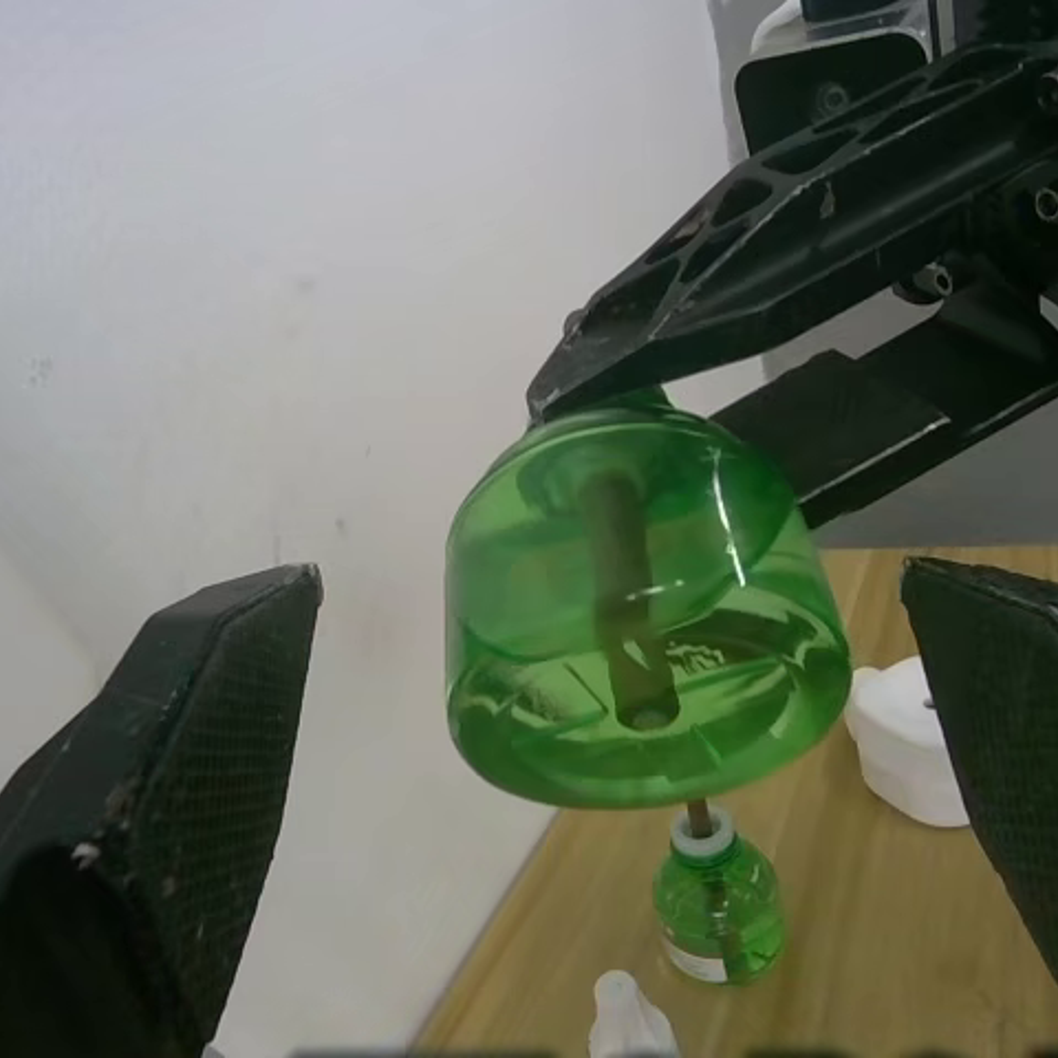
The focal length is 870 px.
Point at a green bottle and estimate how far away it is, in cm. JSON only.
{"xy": [715, 887], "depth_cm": 28.7}
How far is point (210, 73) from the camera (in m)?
0.265
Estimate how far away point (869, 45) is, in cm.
14.5
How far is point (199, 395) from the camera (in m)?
0.258
